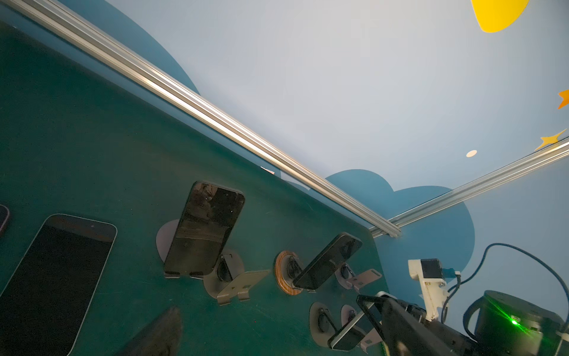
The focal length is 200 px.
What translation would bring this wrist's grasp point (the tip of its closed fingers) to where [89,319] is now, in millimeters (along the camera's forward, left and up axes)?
(137, 222, -82)

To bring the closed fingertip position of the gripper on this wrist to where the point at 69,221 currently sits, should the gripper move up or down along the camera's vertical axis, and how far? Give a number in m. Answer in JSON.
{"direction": "up", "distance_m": 0.023}

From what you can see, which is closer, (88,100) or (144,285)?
(144,285)

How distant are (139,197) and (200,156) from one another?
15.3cm

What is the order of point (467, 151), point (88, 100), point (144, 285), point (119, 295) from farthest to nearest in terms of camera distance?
point (467, 151), point (88, 100), point (144, 285), point (119, 295)

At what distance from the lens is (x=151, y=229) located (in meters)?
0.314

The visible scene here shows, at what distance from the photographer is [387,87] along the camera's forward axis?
420 millimetres

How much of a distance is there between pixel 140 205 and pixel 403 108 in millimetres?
562

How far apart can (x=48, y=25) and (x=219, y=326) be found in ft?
1.568

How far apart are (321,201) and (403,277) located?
41.7 centimetres

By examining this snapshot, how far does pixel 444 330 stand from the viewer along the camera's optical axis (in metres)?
0.285

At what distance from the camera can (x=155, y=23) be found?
32.5 centimetres

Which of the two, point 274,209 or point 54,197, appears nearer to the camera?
point 54,197

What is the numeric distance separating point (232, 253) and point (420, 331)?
35.2 centimetres

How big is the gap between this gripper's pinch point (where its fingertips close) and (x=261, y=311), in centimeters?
32.0

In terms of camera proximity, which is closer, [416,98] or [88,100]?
[88,100]

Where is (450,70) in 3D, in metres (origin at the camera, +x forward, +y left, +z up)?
(0.396, -0.338, 0.235)

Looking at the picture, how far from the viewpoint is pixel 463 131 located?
50.9cm

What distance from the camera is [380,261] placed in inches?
31.29

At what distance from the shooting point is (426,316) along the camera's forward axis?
31.1cm

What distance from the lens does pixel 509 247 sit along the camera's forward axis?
57.5 cm

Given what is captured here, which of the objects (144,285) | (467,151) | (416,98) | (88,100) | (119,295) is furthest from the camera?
(467,151)

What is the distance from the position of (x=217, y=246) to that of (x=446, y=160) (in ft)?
2.195

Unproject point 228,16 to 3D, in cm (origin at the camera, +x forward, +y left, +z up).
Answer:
(32.3, 8.4, 27.3)

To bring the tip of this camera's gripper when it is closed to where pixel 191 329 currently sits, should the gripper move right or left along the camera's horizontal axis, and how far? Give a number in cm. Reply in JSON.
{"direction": "left", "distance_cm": 12.9}

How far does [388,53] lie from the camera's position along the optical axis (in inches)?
14.66

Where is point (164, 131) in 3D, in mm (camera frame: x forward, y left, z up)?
(408, 239, 124)
